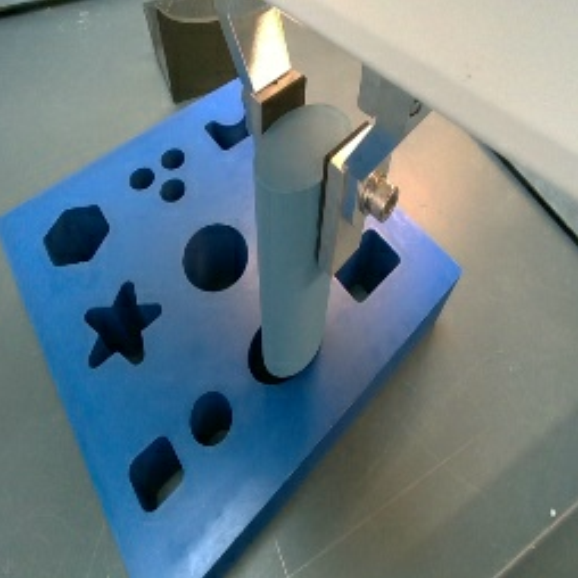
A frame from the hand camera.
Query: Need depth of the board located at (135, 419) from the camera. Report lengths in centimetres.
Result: Looks like 18.6 centimetres.
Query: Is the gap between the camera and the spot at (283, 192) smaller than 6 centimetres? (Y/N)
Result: N.
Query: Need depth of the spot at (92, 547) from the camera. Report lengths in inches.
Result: Its depth is about 8.0 inches.
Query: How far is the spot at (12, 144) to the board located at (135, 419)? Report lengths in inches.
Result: 12.0 inches or so.
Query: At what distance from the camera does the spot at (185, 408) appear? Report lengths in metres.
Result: It's about 0.191 metres away.
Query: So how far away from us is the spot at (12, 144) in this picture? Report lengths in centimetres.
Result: Around 35.1 centimetres.
